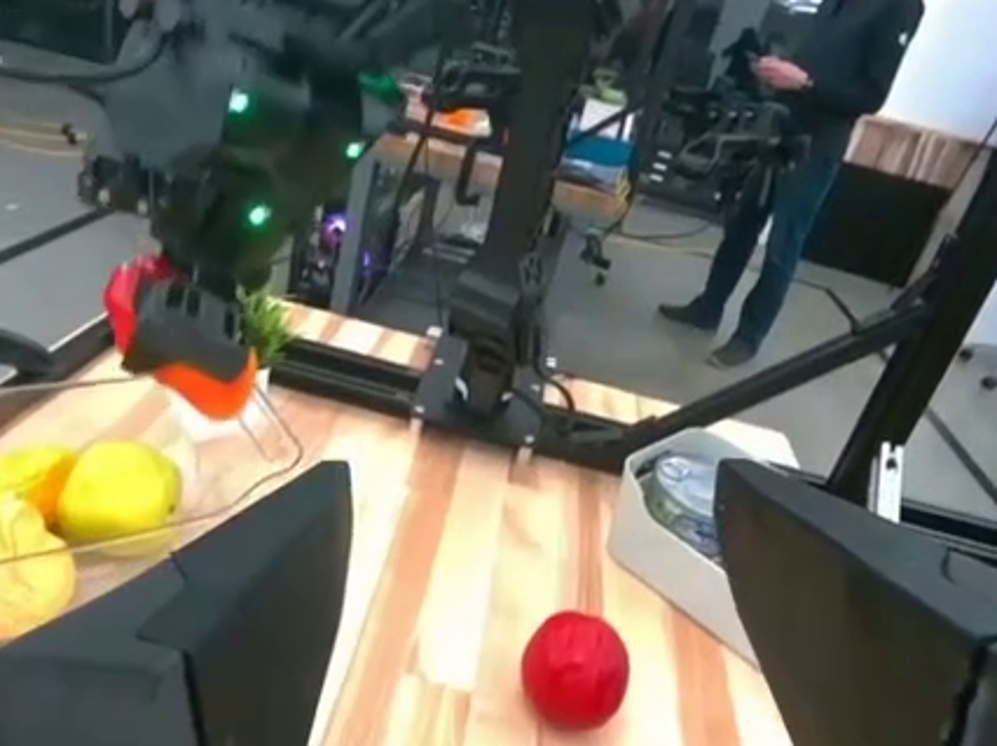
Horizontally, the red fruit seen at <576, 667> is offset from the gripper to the right.
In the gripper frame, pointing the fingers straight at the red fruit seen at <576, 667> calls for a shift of 4.8 cm right and 26.3 cm down.
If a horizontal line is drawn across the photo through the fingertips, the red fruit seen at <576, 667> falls below it.
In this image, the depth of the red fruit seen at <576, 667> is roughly 44.3 cm.
